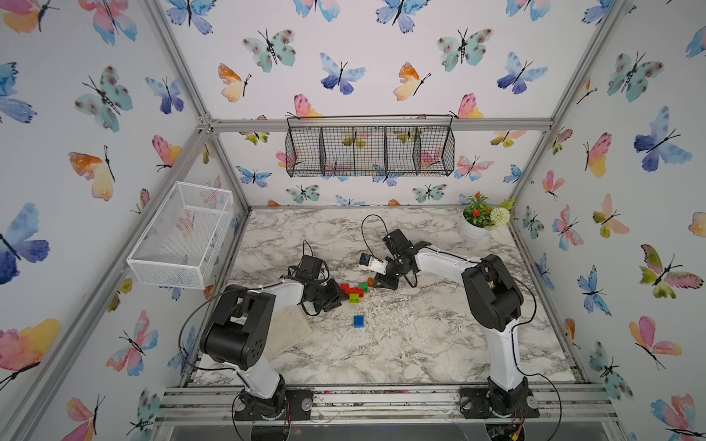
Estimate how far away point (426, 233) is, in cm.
114.4
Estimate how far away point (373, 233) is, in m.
1.144
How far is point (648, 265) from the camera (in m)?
0.653
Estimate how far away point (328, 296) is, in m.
0.842
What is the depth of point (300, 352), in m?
0.849
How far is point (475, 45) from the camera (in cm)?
79.5
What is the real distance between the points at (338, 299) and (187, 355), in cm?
51.1
